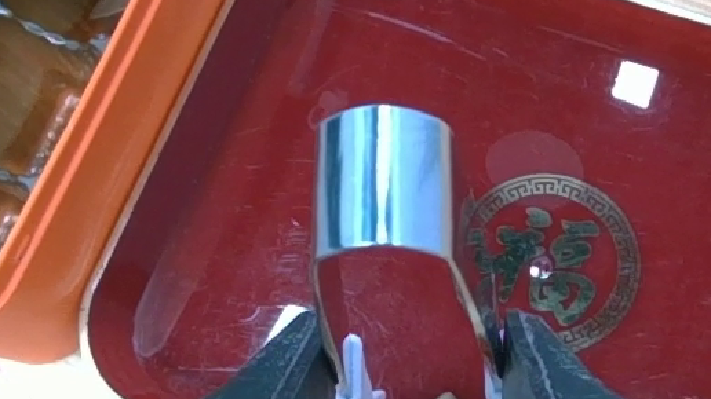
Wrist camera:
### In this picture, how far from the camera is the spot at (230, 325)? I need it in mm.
~272 millimeters

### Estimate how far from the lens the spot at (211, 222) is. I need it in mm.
~283 millimeters

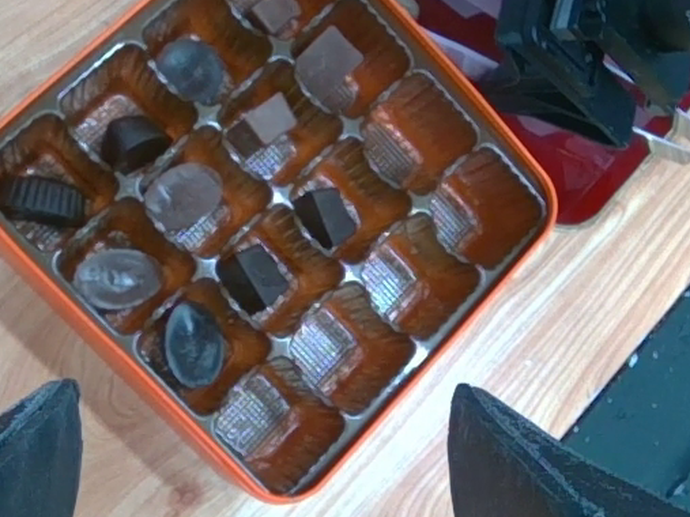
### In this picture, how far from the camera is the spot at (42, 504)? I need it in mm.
~118 millimeters

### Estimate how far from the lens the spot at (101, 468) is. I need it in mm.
~365 millimeters

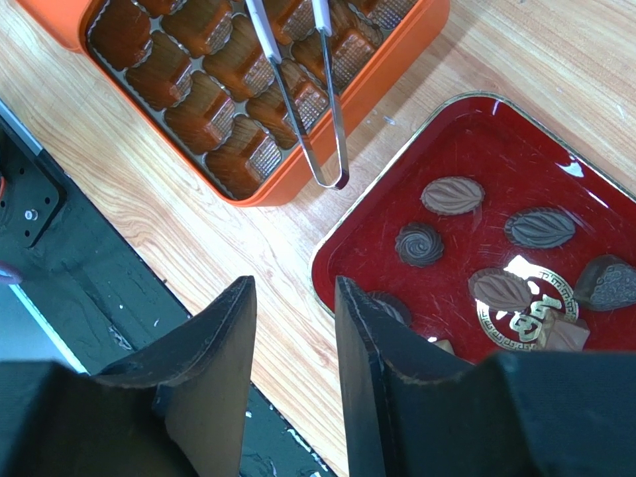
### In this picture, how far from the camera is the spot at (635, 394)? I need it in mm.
~33 millimeters

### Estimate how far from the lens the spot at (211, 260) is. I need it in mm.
~332 millimeters

